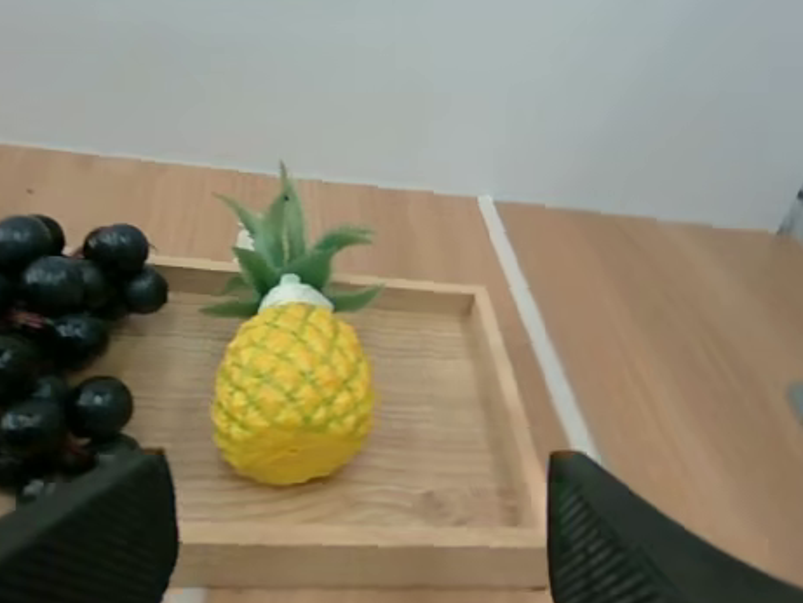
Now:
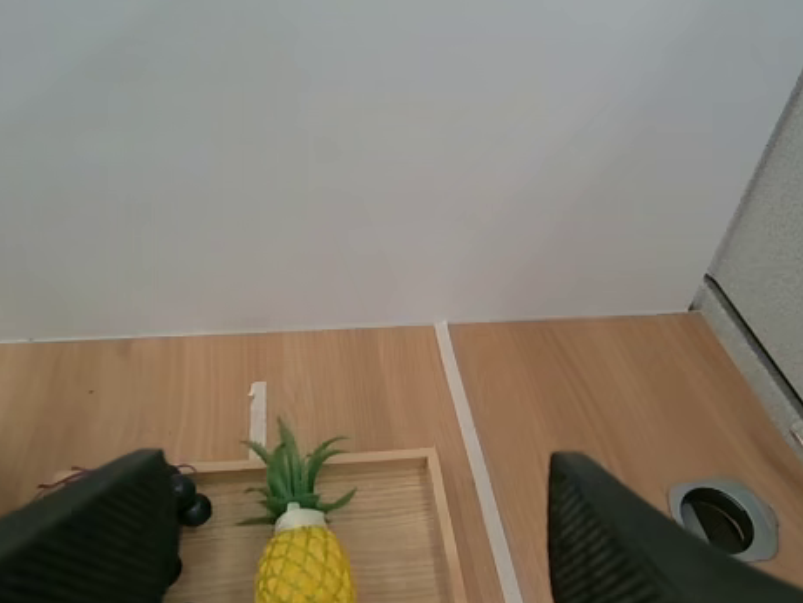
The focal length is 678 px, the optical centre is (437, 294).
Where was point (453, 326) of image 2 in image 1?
[500, 203]
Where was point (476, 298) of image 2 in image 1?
[532, 170]
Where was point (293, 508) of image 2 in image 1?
[289, 281]
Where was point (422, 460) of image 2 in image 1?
[467, 299]
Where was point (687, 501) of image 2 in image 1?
out of view
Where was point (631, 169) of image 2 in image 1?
[743, 5]
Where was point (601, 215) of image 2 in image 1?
[698, 68]
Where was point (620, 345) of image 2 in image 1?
[704, 249]
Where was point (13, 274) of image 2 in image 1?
out of view
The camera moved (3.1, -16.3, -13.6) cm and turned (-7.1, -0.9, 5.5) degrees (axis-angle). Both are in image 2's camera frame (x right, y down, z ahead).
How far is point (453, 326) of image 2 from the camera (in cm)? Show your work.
In image 1: (500, 203)
Lens distortion: small
With the camera's turn undone = (500, 203) rotated by (7.1, 0.9, -5.5) degrees = (499, 109)
Parallax in y = 109 − 326 = -217 px
Pixels from centre = 109 − 294 = -185 px
Depth = (focal length × move down − pixels from centre × move ahead) ÷ parallax = (678 × (-16.3) − (-185) × (-13.6)) ÷ (-217) = (-11051.4 − 2516) ÷ (-217) = -13567.4 ÷ (-217) = 62.5 cm
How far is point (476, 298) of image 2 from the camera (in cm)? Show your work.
In image 1: (532, 170)
Lens distortion: small
With the camera's turn undone = (532, 170) rotated by (7.1, 0.9, -5.5) degrees = (529, 71)
Parallax in y = 71 − 298 = -227 px
Pixels from centre = 71 − 294 = -223 px
Depth = (focal length × move down − pixels from centre × move ahead) ÷ parallax = (678 × (-16.3) − (-223) × (-13.6)) ÷ (-227) = (-11051.4 − 3032.8) ÷ (-227) = -14084.2 ÷ (-227) = 62.0 cm
